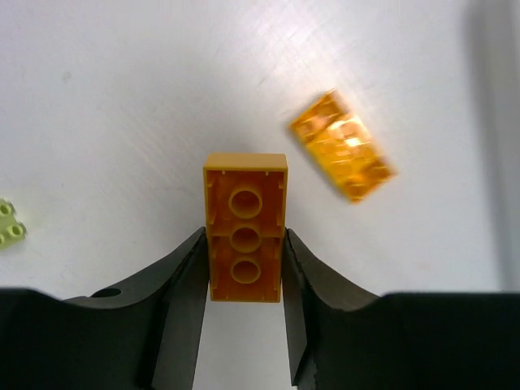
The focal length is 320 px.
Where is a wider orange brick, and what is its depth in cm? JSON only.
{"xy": [244, 183], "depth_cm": 13.6}
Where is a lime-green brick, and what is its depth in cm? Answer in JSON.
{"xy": [11, 229], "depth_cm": 21.4}
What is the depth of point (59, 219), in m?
0.223
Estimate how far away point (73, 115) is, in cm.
20.4
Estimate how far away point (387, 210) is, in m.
0.215
